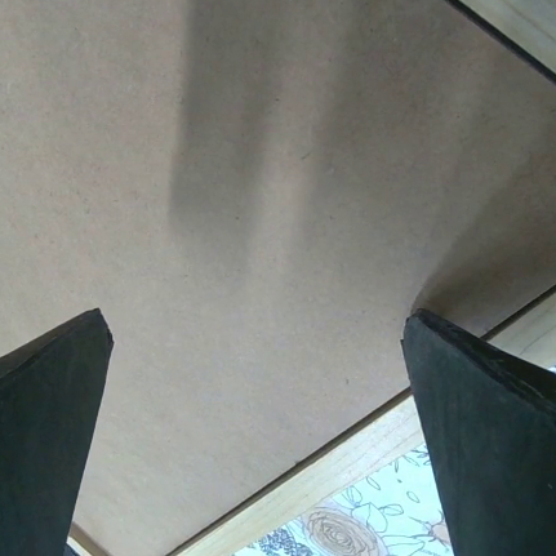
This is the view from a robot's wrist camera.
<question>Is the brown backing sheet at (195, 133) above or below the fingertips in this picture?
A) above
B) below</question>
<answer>A</answer>
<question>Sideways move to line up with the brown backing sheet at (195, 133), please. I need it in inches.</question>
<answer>0.7 inches to the left</answer>
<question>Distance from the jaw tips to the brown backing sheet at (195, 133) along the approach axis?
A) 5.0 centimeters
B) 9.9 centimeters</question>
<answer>A</answer>
